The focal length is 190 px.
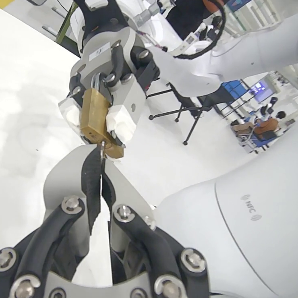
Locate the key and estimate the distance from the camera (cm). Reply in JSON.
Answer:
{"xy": [101, 147], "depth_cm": 12.5}

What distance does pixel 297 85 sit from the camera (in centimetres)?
498.0

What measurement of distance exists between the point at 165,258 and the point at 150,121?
2.372 meters

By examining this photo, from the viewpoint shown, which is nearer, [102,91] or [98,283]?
[102,91]

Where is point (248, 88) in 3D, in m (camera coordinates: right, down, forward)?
(2.282, -1.404, 5.099)

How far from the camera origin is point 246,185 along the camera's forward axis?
320 millimetres

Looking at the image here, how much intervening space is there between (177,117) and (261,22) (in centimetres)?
367.5

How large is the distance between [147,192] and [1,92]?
4.391 feet

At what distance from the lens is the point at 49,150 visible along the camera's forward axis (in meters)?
0.309

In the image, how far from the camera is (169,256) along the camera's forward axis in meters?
0.070

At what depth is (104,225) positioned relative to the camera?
0.307m

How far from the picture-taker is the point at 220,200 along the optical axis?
0.334m

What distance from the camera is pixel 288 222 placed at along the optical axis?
26.9 centimetres

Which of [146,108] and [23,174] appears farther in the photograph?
[146,108]

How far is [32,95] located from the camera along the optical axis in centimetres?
35.4

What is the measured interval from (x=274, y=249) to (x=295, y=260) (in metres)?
0.026

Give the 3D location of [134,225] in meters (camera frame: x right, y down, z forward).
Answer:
(-0.006, 0.034, 0.084)

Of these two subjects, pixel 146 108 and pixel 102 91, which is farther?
pixel 146 108
